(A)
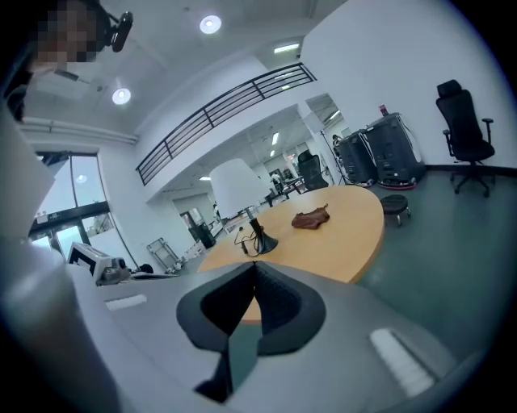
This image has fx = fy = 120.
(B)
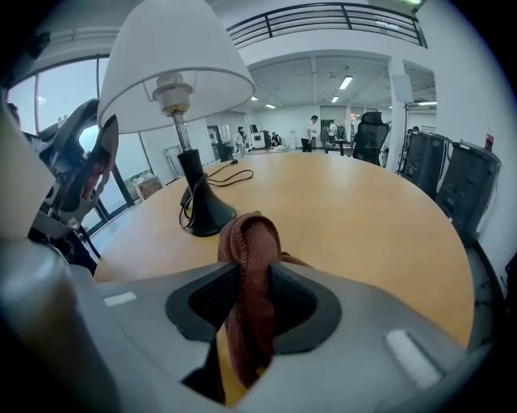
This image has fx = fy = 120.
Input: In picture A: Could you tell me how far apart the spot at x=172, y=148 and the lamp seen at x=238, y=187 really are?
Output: 3.825 m
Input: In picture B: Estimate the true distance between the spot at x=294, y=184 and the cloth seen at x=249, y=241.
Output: 0.241 m
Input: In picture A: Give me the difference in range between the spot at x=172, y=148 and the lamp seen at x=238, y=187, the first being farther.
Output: 2.569 m
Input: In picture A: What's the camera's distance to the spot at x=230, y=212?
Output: 0.379 m
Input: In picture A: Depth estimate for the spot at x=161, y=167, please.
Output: 3.016 m
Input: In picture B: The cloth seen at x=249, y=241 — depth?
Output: 0.102 m
